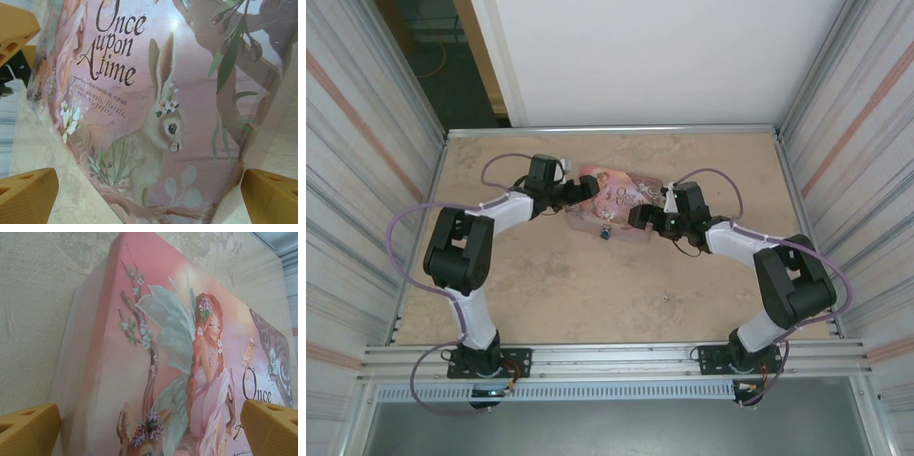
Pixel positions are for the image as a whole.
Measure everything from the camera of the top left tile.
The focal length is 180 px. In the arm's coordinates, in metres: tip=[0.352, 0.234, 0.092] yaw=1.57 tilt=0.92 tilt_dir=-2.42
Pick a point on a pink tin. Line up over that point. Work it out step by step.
Pink tin: pixel (153, 93)
Going straight down, the gripper lands at: (149, 177)
Offset right in the picture ≈ 0.010 m
Offset up in the picture ≈ 0.041 m
Picture right, in the arm's axes = (cos(yaw), sin(yaw)) = (cos(1.57), sin(1.57)) = (0.001, 1.000)
Picture up, in the arm's axes = (-sin(yaw), cos(yaw)) = (-1.000, 0.001)
Move = offset right · picture right + offset up · picture up = 0.010 · (0.001, 1.000) + 0.041 · (-1.000, 0.001) = (-0.041, 0.010) m
Goal = tip + move = (0.352, 0.234) + (-0.041, 0.010) = (0.311, 0.244) m
Length of the move = √((-0.041)² + 0.010²) = 0.042 m
Lined up already (within 0.02 m)? 0.042 ≥ 0.02, so no
